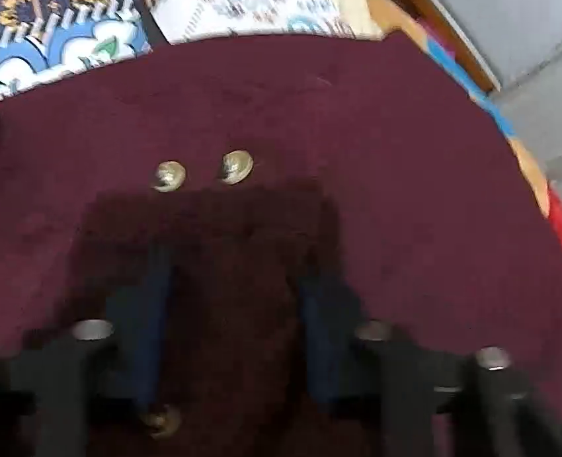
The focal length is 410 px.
Which one is less deep in the scene, the surface at x=391, y=53 or the surface at x=397, y=276?
surface at x=397, y=276
What is the distance between the camera and the surface at x=379, y=368 (cm)? Digits only.
7.5
In this picture, how far from the camera is the surface at x=515, y=198 (cm)? Digits only.
14.8
Estimate how far from the lens the surface at x=393, y=24 is. Measure in cm. Digits only.
26.6
